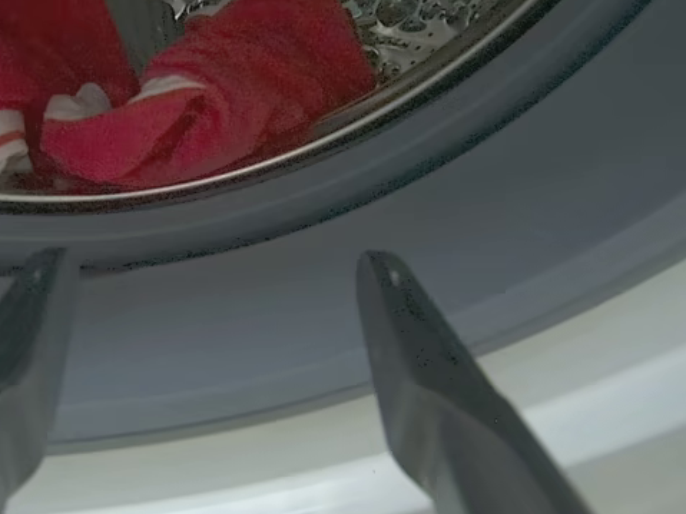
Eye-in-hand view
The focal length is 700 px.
### need distance the spot at column 238, row 468 to the spot at column 504, row 497
(Unit: meters)
around 0.176 meters

### If you measured from the camera, would the spot at column 504, row 497 or the spot at column 152, row 352 be closer?
the spot at column 504, row 497

### Guess how far the spot at column 564, row 504 is from the lens. (Unit: meters)
around 0.068 meters

